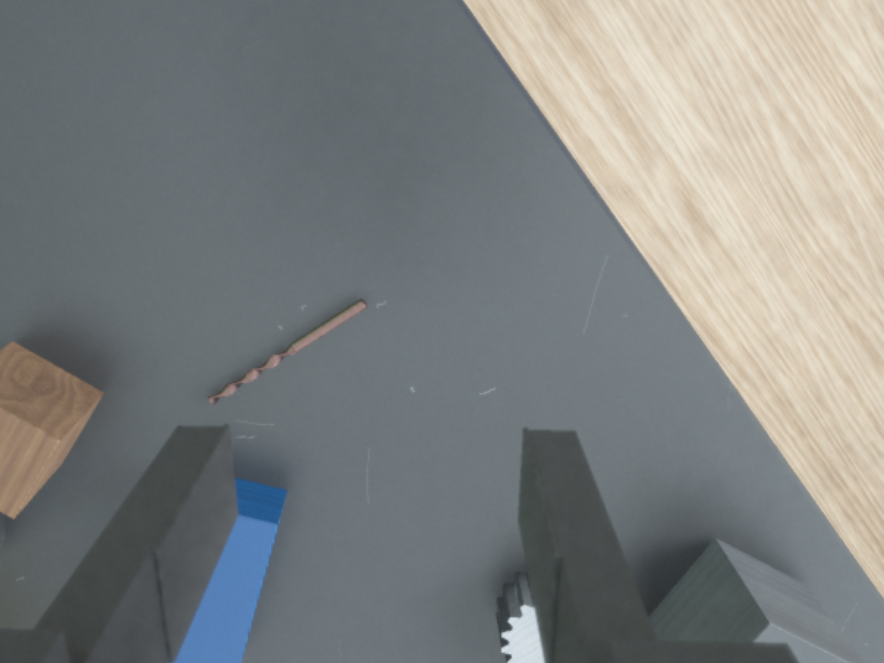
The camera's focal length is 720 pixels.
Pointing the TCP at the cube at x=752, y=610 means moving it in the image down.
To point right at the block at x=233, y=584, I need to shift 2 inches left and 4 inches down.
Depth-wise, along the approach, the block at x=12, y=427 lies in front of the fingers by 3 inches.
